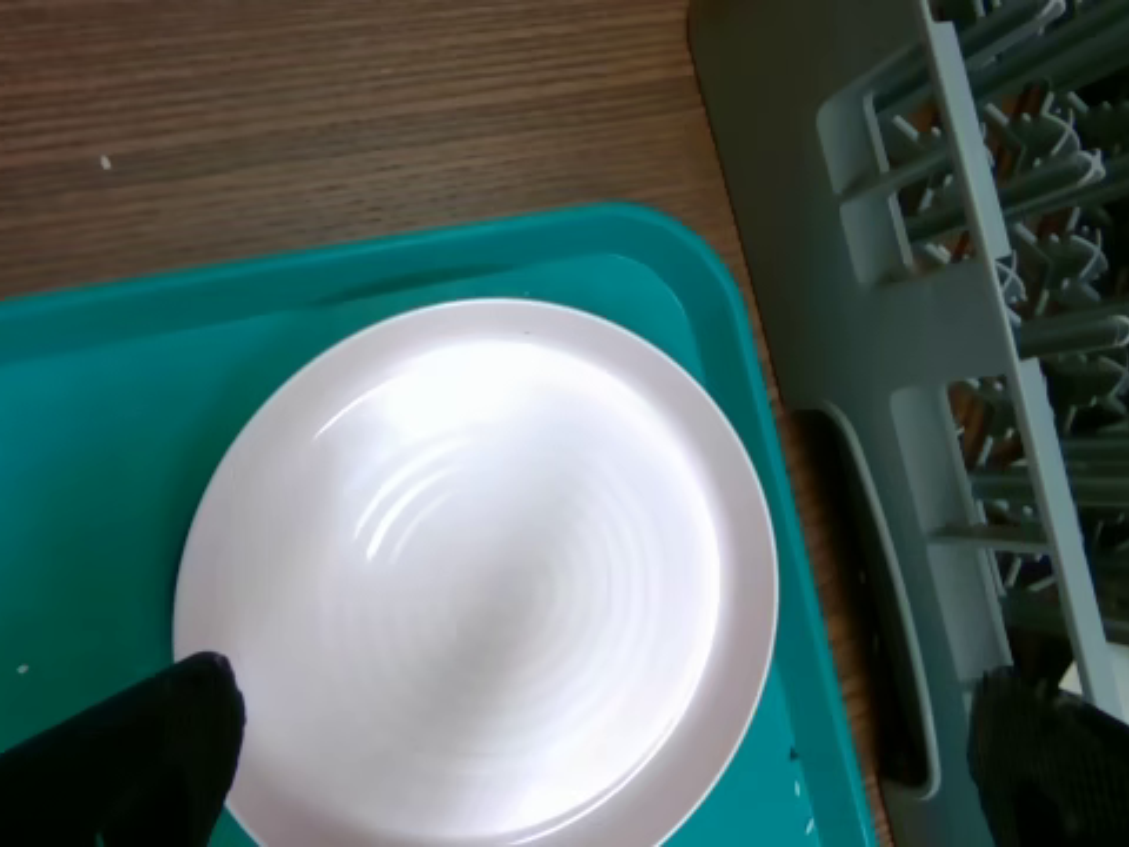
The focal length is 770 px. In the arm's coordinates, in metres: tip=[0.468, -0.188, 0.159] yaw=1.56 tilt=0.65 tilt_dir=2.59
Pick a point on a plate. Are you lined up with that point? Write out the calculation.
Plate: at (478, 579)
Going straight down, the gripper lands at: (422, 570)
Gap right in the picture ~ 0.018 m
Gap up in the picture ~ -0.003 m
Picture right, in the arm's axes = (cos(yaw), sin(yaw)) = (cos(1.56), sin(1.56)) = (0.011, 1.000)
Picture up, in the arm's axes = (-sin(yaw), cos(yaw)) = (-1.000, 0.011)
Move = gap right * picture right + gap up * picture up = 0.018 * (0.011, 1.000) + (-0.003) * (-1.000, 0.011) = (0.003, 0.018) m
Goal = tip + move = (0.468, -0.188) + (0.003, 0.018) = (0.471, -0.170) m
Length of the move = sqrt(0.003**2 + 0.018**2) = 0.018 m
Lined up (within 0.02 m)? 0.018 < 0.02, so yes
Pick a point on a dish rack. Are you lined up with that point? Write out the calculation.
Dish rack: at (1043, 177)
Going straight down, the gripper lands at: (422, 570)
Gap right in the picture ~ 0.180 m
Gap up in the picture ~ 0.128 m
Picture right, in the arm's axes = (cos(yaw), sin(yaw)) = (cos(1.56), sin(1.56)) = (0.011, 1.000)
Picture up, in the arm's axes = (-sin(yaw), cos(yaw)) = (-1.000, 0.011)
Move = gap right * picture right + gap up * picture up = 0.180 * (0.011, 1.000) + 0.128 * (-1.000, 0.011) = (-0.126, 0.181) m
Goal = tip + move = (0.468, -0.188) + (-0.126, 0.181) = (0.342, -0.007) m
Length of the move = sqrt((-0.126)**2 + 0.181**2) = 0.221 m
Lined up (within 0.02 m)? 0.221 >= 0.02, so no
